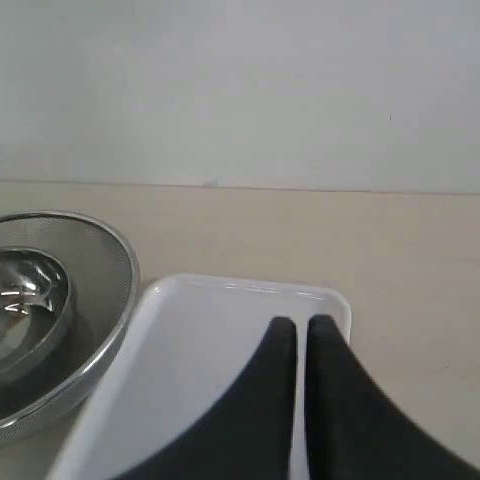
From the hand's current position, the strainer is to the left.
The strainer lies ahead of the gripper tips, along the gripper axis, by three hundred fifteen millimetres.
